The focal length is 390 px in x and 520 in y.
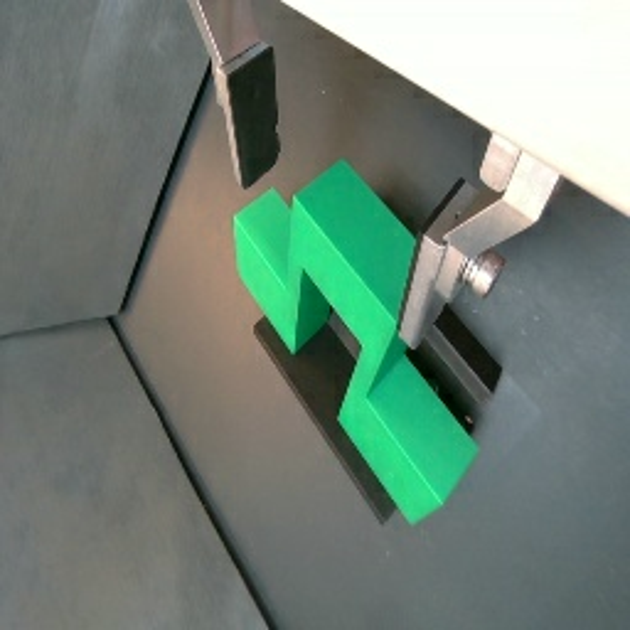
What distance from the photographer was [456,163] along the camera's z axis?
215mm

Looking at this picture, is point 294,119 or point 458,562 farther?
point 294,119

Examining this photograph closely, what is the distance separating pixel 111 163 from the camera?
32.1cm

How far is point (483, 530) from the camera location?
0.722 ft

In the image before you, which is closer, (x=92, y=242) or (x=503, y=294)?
(x=503, y=294)

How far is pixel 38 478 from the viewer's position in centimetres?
33.4

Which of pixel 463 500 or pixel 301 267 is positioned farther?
pixel 463 500

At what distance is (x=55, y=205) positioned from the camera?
1.089 feet

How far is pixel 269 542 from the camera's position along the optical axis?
12.04 inches

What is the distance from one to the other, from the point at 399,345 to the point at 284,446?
14.6cm

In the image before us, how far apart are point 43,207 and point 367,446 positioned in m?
0.32

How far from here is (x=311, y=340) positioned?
251 mm

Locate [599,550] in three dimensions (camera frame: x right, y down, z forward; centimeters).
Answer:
(14.7, 8.9, 19.2)

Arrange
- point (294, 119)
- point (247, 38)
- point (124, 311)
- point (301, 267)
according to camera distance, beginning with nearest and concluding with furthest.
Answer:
point (247, 38) < point (301, 267) < point (294, 119) < point (124, 311)

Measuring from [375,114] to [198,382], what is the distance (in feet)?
0.72

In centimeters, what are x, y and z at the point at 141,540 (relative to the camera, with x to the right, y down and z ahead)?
(-14.0, 14.2, 32.0)

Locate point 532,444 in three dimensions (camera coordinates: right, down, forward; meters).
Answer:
(0.120, 0.052, 0.204)

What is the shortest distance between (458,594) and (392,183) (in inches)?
7.53

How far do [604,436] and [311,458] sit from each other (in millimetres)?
174

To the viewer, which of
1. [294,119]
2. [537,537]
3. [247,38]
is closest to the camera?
[247,38]

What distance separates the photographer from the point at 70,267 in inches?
14.02

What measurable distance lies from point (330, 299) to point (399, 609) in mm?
176

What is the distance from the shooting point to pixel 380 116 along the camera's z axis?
0.776ft
